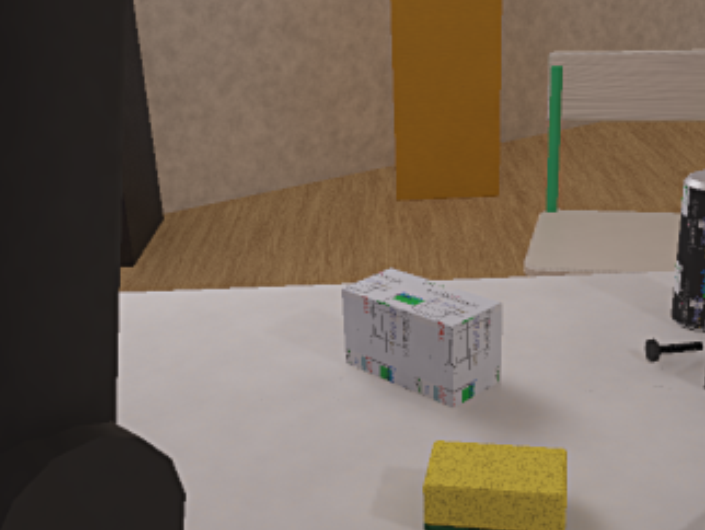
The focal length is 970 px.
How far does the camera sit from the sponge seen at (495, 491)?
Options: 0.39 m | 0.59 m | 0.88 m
0.59 m
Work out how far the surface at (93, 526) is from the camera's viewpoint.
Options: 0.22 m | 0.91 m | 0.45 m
0.45 m
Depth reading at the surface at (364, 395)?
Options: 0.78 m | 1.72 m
0.78 m
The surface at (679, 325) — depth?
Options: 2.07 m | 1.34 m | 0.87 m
0.87 m
